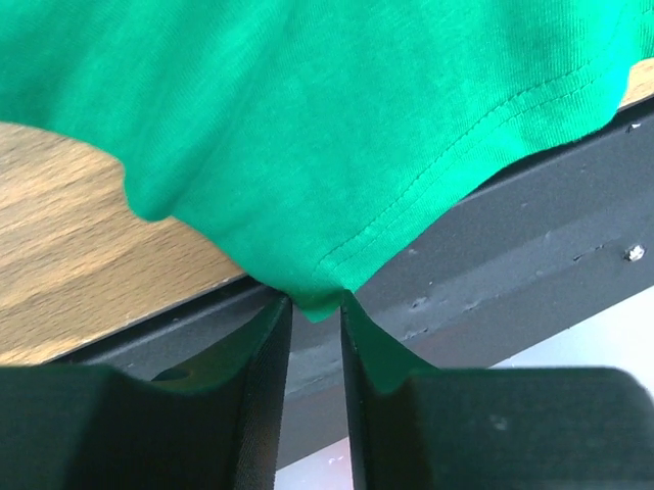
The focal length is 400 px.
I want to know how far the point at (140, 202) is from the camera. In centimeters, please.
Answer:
10.4 cm
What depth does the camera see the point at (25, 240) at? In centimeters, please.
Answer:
10.4 cm
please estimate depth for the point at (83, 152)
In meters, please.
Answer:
0.097 m
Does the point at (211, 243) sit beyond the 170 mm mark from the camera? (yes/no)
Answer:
No
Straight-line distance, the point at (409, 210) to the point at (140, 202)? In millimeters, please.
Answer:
84 mm
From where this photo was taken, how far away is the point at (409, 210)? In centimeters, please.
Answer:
13.8 cm
